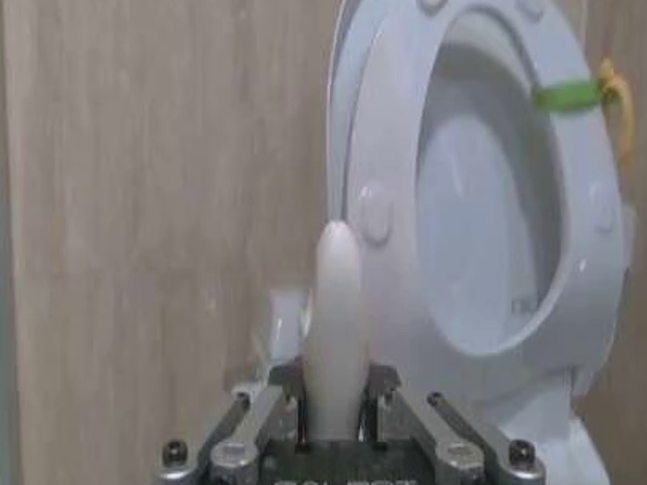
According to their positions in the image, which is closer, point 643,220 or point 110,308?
point 110,308

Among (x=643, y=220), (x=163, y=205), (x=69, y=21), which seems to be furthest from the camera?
(x=643, y=220)

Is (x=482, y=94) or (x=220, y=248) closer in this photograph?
(x=482, y=94)

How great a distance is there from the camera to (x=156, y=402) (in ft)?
2.745

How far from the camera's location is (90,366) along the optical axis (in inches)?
30.78

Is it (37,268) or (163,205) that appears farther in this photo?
(163,205)

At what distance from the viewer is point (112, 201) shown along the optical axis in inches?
30.05

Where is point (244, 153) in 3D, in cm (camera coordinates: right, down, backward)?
(-13.1, -10.9, -84.4)

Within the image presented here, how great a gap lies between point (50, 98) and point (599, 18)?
0.934 m

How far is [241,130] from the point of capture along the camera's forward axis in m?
0.835

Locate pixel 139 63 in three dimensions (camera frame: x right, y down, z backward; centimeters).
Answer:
(-27.6, -20.1, -75.6)

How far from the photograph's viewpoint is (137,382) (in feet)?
2.694

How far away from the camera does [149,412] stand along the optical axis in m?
0.840

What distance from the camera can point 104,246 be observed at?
2.518 feet

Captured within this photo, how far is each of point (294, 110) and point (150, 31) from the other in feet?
0.795

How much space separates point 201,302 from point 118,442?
20.8 cm

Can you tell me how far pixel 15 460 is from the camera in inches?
28.74

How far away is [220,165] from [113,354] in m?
0.278

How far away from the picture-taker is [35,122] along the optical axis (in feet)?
2.334

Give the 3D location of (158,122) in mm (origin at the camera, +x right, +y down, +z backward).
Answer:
(-253, -138, -778)

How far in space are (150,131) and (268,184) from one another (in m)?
0.199

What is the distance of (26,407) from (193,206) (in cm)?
32.6

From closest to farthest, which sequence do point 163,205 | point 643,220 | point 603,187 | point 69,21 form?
point 603,187 → point 69,21 → point 163,205 → point 643,220
